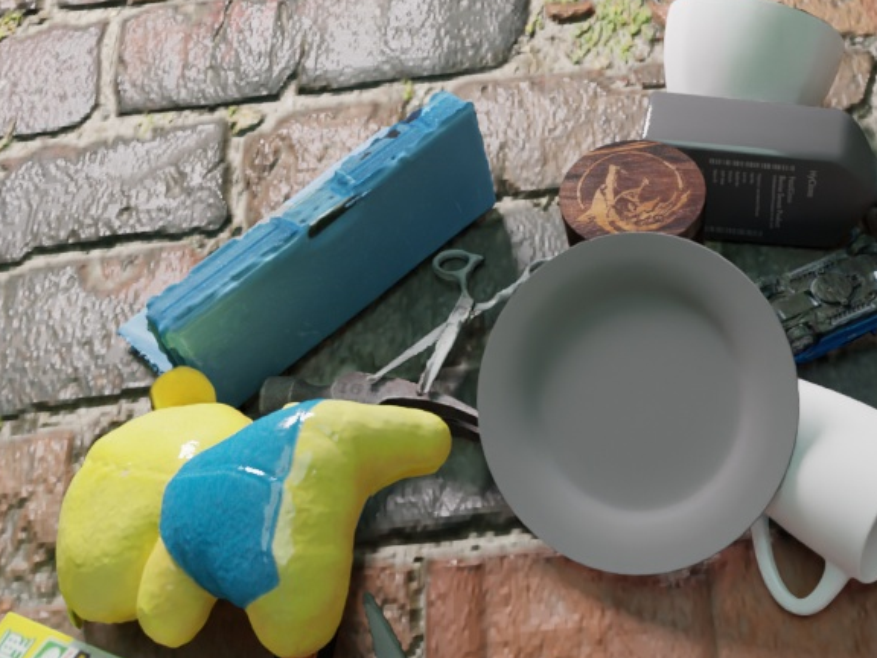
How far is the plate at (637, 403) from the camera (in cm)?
73.2
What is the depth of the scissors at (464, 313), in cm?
82.5
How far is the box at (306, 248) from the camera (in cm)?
84.4
